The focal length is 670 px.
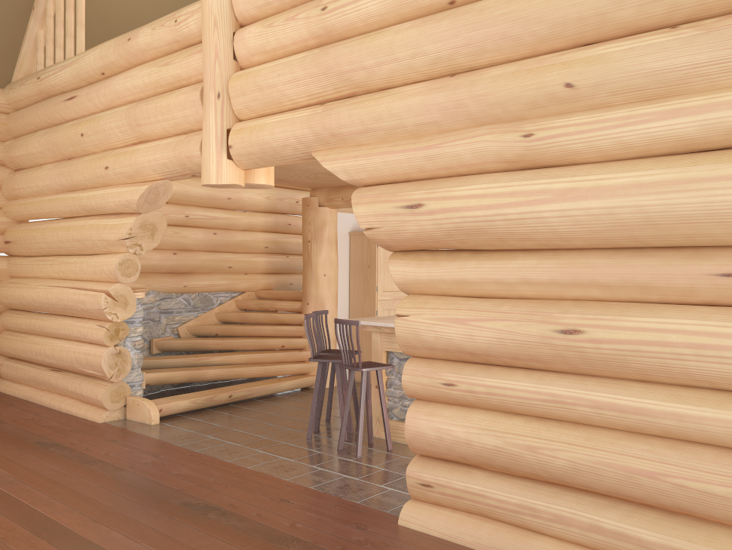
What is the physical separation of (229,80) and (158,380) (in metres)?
4.15

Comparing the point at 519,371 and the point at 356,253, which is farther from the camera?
the point at 356,253

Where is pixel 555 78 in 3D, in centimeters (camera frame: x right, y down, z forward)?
(115, -119, 405)

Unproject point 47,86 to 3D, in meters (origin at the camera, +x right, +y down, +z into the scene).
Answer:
(-4.21, -2.49, 8.88)

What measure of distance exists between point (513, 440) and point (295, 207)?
796cm

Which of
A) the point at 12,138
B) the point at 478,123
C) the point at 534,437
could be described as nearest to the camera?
the point at 534,437

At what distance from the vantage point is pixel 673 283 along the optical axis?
3.69m

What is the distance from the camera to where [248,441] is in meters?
6.98

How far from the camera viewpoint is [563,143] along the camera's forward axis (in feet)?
13.3

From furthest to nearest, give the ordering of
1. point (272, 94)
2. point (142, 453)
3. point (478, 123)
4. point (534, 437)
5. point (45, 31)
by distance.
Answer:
point (45, 31) → point (142, 453) → point (272, 94) → point (478, 123) → point (534, 437)

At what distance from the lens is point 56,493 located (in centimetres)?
536

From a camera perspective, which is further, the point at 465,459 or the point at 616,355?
the point at 465,459

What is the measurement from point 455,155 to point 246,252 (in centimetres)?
688

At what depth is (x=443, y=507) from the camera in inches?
184

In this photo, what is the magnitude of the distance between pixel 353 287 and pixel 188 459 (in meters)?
4.98

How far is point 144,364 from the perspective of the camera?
8.99 meters

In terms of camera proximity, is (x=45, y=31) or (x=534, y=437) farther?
(x=45, y=31)

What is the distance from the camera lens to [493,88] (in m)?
4.33

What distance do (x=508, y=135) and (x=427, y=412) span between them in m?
1.97

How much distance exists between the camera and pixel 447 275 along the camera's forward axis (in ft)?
15.3

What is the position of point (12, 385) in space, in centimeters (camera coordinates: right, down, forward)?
(-504, 157, 954)

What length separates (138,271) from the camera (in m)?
7.94

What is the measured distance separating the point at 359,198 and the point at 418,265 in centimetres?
71
